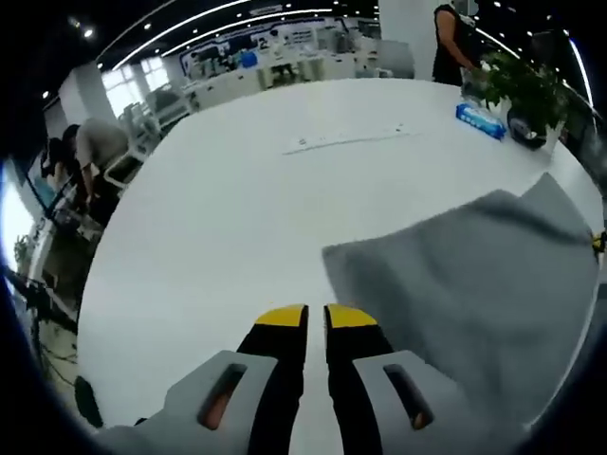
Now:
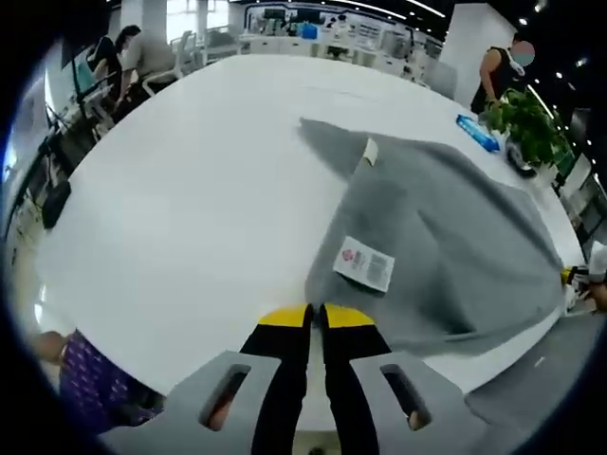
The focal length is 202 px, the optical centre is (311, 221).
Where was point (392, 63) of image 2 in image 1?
[341, 60]
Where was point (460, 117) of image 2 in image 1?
[458, 108]
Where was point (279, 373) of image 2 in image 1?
on the gripper
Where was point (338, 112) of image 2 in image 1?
[356, 190]
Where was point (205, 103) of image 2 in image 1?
[171, 232]
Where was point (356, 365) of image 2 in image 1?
on the gripper
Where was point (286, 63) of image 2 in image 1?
[244, 112]
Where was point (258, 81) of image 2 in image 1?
[223, 161]
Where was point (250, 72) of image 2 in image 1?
[207, 144]
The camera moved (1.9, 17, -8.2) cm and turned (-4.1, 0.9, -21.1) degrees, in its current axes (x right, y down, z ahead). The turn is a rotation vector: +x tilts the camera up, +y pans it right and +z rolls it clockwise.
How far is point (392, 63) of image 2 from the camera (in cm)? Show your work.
Match in image 1: (341, 60)
Lens distortion: too large to triangulate
Depth by eye: about 185.9 cm
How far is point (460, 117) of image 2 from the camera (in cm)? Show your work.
Match in image 1: (458, 108)
Lens distortion: too large to triangulate
Depth by eye: about 47.2 cm
